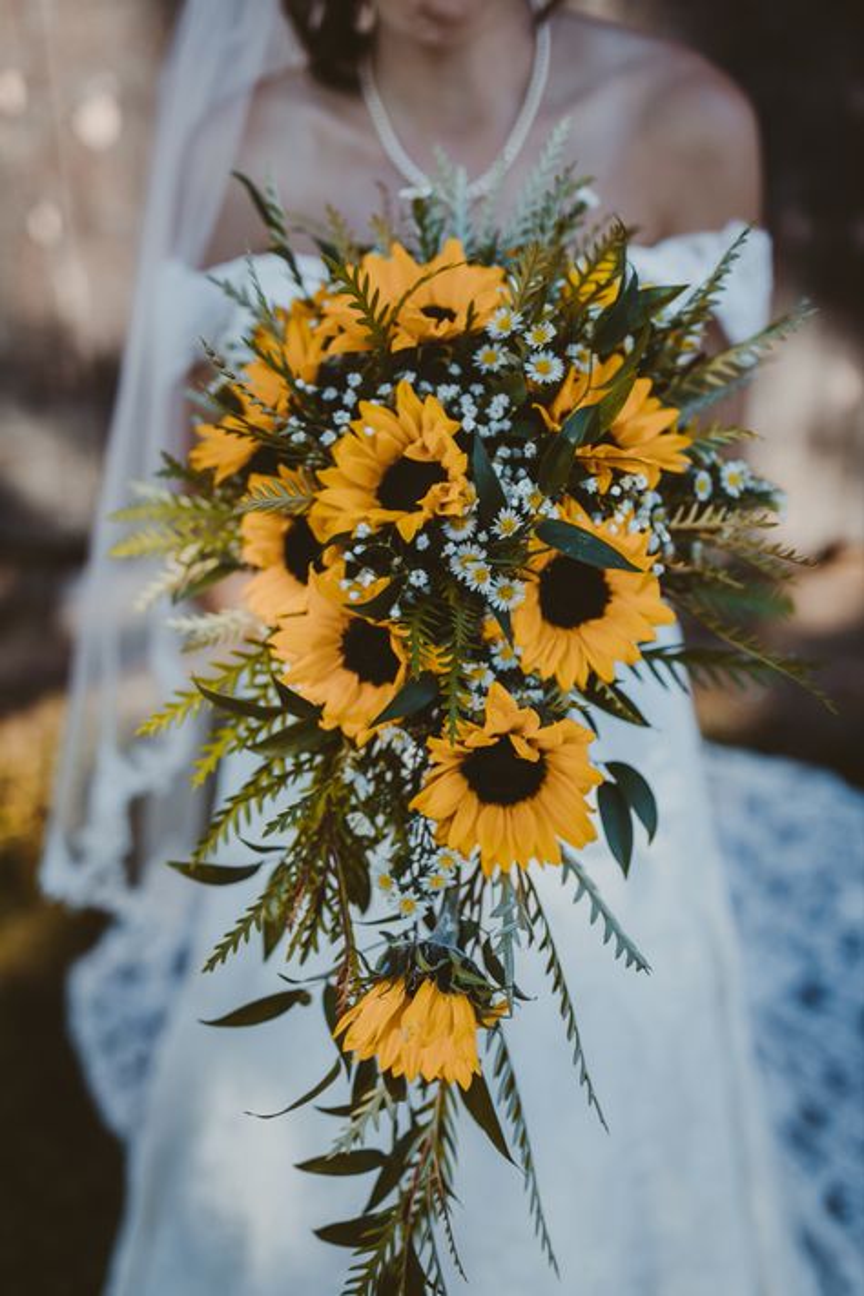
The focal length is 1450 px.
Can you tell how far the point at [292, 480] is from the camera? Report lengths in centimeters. 95
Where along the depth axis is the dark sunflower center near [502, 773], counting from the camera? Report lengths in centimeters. 89
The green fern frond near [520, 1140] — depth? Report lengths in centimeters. 90
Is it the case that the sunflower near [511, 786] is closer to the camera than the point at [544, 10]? Yep.
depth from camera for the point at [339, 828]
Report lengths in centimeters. 96
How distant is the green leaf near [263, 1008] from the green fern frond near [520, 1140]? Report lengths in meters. 0.19
